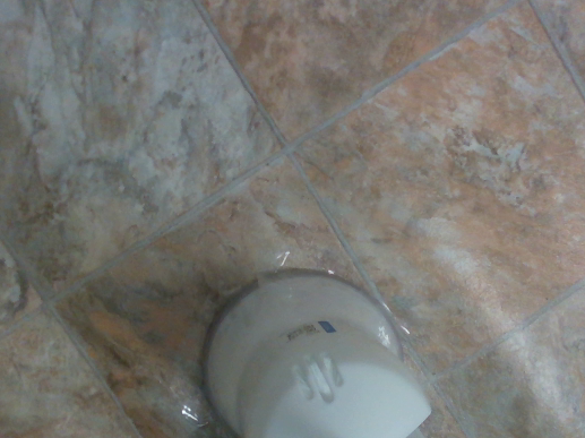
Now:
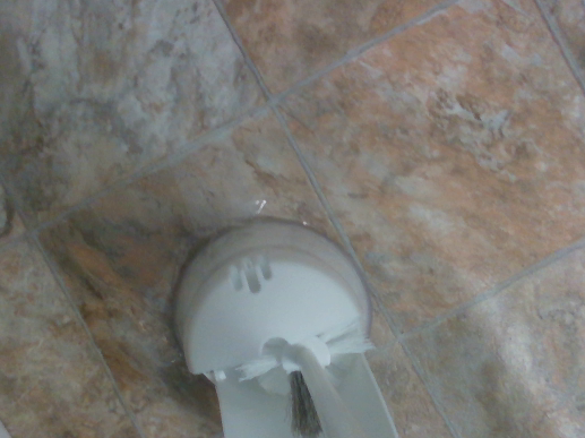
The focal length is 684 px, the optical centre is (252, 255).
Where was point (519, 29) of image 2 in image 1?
[531, 59]
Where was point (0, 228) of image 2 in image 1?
[15, 302]
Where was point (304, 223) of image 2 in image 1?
[330, 272]
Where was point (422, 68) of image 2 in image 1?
[437, 105]
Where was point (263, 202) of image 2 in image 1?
[286, 253]
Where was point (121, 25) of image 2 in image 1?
[125, 77]
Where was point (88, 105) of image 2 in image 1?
[97, 165]
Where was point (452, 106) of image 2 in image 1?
[469, 143]
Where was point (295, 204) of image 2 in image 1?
[319, 253]
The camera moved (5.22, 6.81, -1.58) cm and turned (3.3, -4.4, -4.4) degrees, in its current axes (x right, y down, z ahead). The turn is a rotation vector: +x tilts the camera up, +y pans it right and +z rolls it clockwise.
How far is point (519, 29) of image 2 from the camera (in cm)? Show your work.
Match in image 1: (531, 59)
Lens distortion: small
With the camera's turn undone = (531, 59) rotated by (-3.3, 4.4, 4.4) degrees = (603, 119)
Parallax in y = 119 - 29 = 90 px
Pixels from centre = 119 - 255 = -136 px
Depth = (focal length * move down - pixels from centre * move ahead) / parallax = (684 * 6.81 - (-136) * (-1.58)) / 90 = (4658.04 - 214.88) / 90 = 4443.16 / 90 = 49.4 cm
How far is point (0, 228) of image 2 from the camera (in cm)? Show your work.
Match in image 1: (15, 302)
Lens distortion: small
With the camera's turn undone = (15, 302) rotated by (-3.3, 4.4, 4.4) degrees = (67, 324)
Parallax in y = 324 - 228 = 96 px
Pixels from centre = 324 - 255 = 69 px
Depth = (focal length * move down - pixels from centre * move ahead) / parallax = (684 * 6.81 - 69 * (-1.58)) / 96 = (4658.04 - (-109.02)) / 96 = 4767.06 / 96 = 49.7 cm
